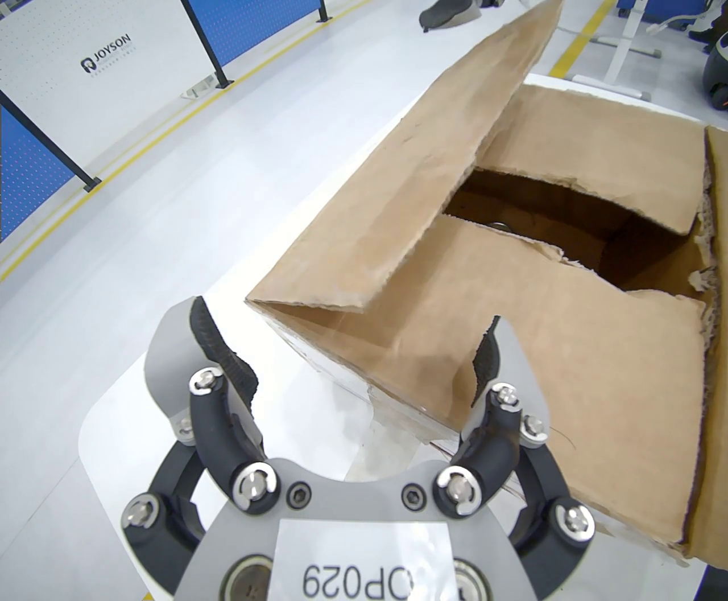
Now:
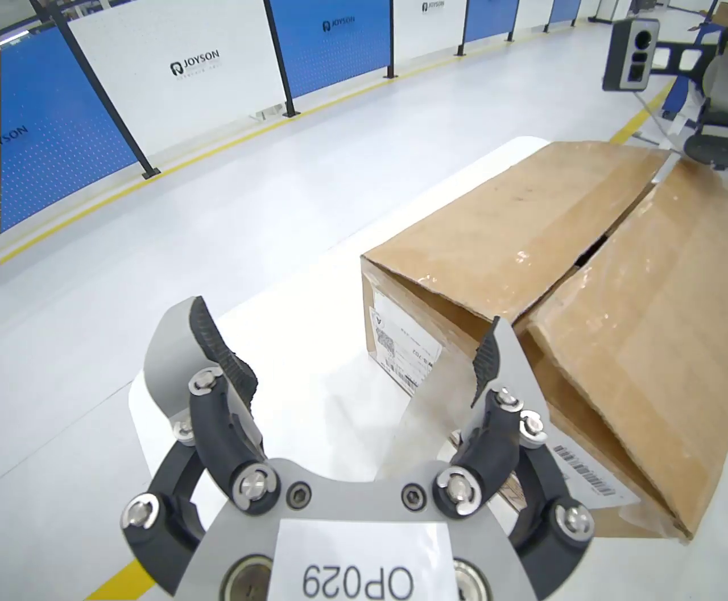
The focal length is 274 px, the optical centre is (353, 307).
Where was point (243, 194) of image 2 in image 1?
[191, 185]
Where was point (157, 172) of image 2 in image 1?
[98, 181]
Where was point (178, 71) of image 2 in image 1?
[91, 68]
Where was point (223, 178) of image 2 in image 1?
[167, 173]
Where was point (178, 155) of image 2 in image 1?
[115, 157]
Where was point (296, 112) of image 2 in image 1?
[229, 82]
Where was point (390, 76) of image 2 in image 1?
[324, 19]
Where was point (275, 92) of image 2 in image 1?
[201, 65]
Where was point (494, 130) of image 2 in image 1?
[444, 59]
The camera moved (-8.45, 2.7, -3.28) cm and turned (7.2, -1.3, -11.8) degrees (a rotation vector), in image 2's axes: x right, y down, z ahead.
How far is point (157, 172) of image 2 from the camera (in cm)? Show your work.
Same point in image 1: (98, 181)
Lens distortion: too large to triangulate
Estimated depth ≈ 219.0 cm
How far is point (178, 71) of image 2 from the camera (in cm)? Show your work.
Same point in image 1: (91, 68)
Lens distortion: too large to triangulate
Estimated depth ≈ 195.3 cm
